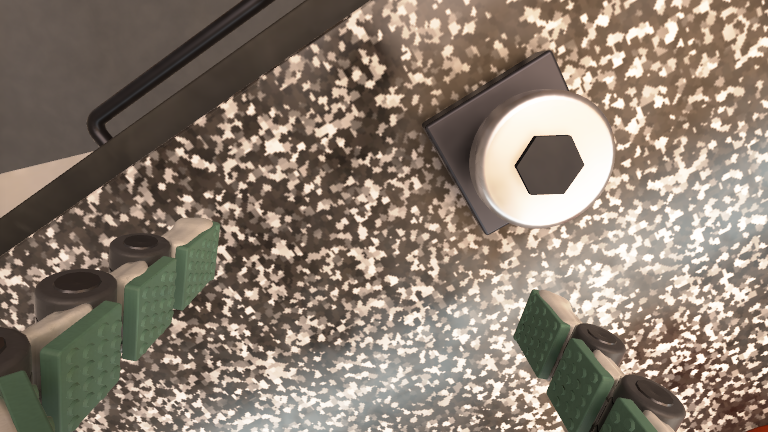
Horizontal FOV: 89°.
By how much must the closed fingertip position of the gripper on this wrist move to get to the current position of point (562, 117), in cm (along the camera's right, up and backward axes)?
(7.6, 6.5, -1.1)

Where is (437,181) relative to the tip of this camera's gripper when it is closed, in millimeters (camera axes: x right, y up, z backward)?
(34, 45, -77)

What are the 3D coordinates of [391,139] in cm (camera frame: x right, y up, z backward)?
(0.4, 4.2, -21.6)

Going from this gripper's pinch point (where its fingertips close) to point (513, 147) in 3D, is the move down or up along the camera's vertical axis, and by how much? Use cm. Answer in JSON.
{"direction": "up", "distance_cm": 5.3}

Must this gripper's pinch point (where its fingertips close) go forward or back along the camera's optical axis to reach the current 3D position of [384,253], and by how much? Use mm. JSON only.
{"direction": "forward", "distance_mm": 91}

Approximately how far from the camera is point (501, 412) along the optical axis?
0.28 m

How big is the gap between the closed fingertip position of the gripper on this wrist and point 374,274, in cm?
9.6

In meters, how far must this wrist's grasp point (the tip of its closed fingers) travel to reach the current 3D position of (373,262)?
0.09

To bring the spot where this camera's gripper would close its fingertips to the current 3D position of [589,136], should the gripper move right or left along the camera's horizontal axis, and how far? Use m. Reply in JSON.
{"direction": "right", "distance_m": 0.088}

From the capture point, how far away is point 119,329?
8.8cm

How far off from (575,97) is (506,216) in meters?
0.06

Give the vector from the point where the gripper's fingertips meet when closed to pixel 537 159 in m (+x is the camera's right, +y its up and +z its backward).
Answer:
(0.066, 0.048, -0.013)

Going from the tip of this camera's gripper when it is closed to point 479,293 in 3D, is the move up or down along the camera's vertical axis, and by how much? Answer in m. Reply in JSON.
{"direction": "down", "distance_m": 0.024}

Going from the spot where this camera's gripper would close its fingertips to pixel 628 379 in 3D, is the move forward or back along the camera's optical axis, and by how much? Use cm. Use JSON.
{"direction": "back", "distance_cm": 4.3}

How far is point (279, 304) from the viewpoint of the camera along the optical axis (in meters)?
0.25

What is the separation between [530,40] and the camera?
0.20 meters

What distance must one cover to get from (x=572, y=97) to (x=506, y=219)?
0.06 metres

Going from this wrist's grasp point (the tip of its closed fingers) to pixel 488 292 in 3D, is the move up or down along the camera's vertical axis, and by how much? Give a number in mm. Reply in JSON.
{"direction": "down", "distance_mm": 23}

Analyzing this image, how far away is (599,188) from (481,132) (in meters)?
0.06

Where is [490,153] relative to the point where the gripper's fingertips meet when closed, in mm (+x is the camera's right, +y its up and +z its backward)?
(48, 51, -16)
